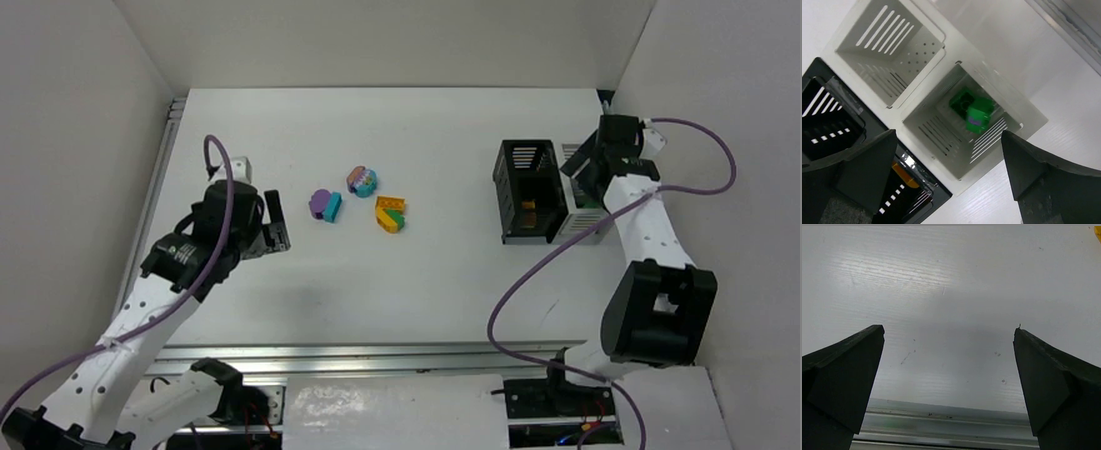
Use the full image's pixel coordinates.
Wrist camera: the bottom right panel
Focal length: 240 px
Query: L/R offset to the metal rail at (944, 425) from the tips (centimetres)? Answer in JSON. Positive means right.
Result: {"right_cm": -1.2}
